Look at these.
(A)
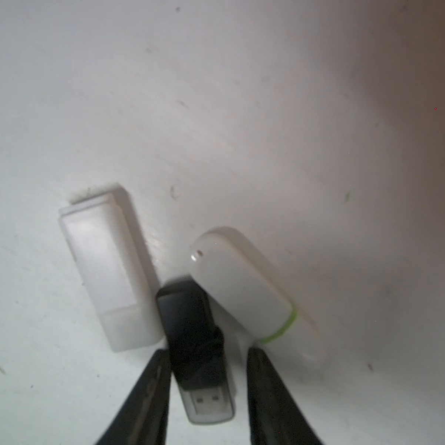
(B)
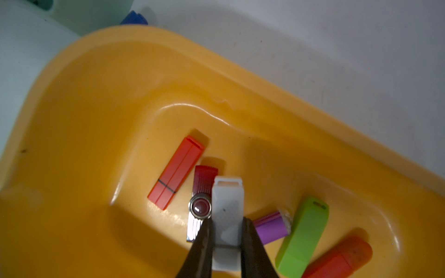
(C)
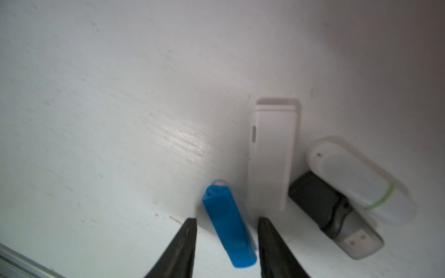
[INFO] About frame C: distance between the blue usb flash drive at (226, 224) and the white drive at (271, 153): 4 cm
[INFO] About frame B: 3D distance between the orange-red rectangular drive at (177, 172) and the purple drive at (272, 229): 8 cm
